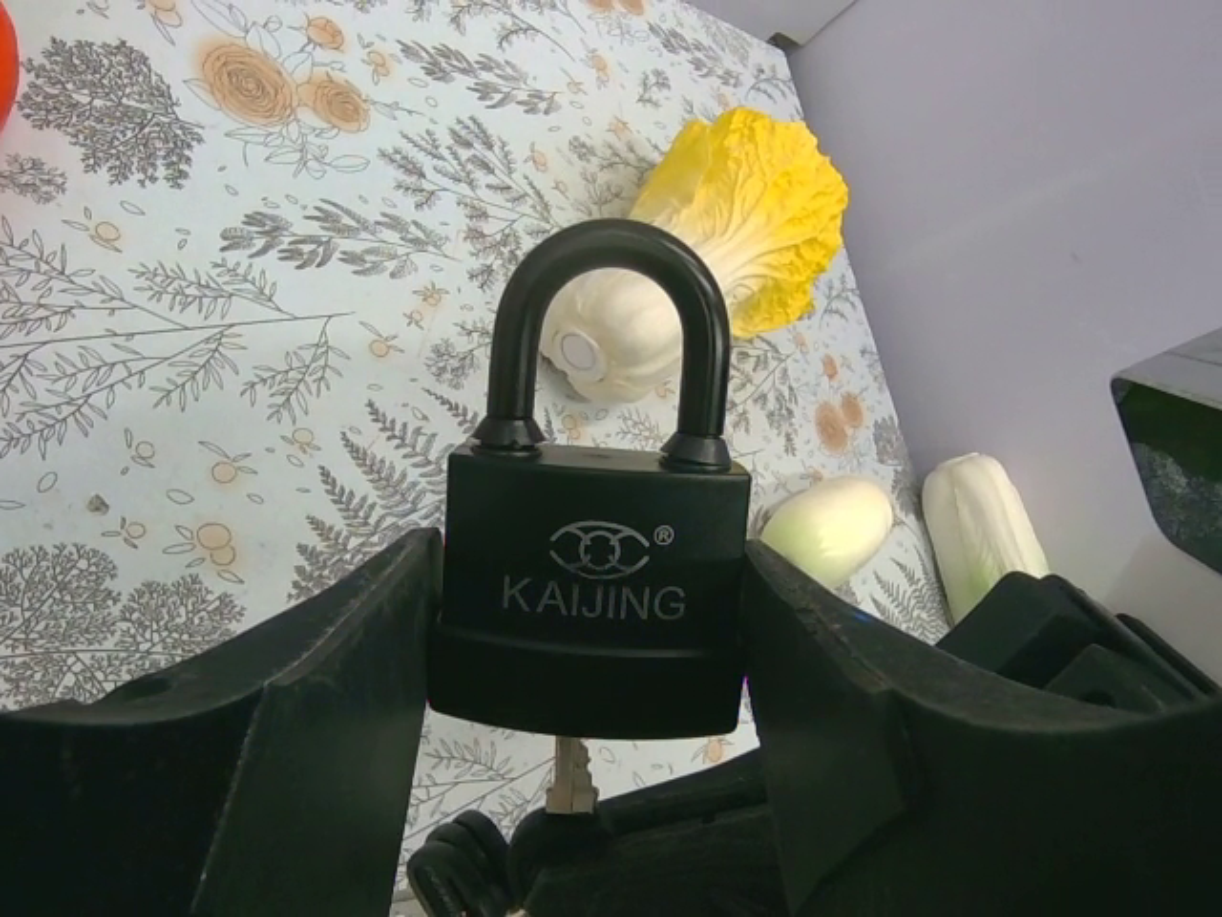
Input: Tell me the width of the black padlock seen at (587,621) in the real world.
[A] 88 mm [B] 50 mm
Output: [B]
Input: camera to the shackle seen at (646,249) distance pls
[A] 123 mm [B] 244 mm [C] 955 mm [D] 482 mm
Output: [A]
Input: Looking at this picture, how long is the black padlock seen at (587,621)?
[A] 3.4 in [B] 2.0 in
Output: [A]
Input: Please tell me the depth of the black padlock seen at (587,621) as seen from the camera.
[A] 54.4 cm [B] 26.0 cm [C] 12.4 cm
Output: [C]
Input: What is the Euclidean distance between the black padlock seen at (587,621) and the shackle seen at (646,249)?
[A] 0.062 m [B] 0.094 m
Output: [A]
